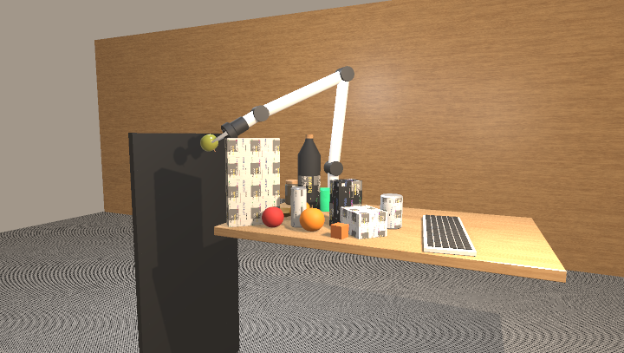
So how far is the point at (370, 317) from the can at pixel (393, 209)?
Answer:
~4.8 feet
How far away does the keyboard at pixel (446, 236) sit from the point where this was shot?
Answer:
~3.7 feet
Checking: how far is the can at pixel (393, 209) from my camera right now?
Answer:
~4.1 feet
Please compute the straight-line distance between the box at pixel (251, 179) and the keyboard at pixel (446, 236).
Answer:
~2.1 feet
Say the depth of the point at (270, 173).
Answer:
~4.3 feet
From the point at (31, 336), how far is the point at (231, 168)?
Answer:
~6.3 feet
